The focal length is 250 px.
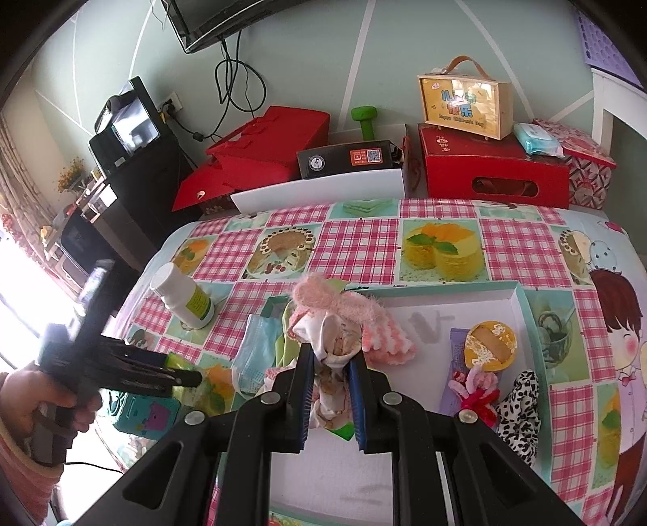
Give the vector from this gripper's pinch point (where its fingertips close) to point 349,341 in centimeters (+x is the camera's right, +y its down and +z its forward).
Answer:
(0.9, -1.2, -2.2)

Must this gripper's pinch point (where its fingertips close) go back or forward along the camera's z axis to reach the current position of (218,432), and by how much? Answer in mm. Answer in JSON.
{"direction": "back", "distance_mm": 65}

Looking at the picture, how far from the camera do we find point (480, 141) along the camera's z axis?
15.15 inches

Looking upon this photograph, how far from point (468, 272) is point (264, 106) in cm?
73.4

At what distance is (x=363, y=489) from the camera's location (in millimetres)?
157

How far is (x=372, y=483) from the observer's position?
0.521ft

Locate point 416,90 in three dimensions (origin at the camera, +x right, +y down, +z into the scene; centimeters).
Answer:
(23.0, -50.5, 46.5)

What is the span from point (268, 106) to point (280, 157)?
0.33 meters

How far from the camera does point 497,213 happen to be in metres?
0.30

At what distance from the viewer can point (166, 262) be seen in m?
0.50

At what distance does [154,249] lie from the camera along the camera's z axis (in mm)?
771

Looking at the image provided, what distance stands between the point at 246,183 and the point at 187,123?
1.766 ft

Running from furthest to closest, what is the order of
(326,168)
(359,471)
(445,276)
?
(326,168) > (445,276) > (359,471)

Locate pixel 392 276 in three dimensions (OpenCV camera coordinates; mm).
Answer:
(79, -11, 295)

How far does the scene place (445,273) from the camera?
0.898 ft

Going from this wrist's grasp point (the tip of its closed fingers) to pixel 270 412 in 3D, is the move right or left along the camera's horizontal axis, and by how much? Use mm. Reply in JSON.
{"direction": "left", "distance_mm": 19}

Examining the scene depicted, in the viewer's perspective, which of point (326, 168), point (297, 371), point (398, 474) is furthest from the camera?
point (326, 168)

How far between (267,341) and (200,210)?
76.8cm

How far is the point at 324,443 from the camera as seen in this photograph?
19.4cm

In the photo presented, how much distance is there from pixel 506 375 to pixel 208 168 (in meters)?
0.84

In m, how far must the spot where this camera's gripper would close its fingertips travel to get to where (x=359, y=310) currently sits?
0.10

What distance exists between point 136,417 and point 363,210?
436 millimetres

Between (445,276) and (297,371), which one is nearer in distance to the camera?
(297,371)

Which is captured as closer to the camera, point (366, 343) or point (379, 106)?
point (366, 343)

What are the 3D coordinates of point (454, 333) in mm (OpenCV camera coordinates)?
(119, 45, 209)

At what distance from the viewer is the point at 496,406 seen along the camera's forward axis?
0.475 ft

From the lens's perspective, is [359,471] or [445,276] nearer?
[359,471]
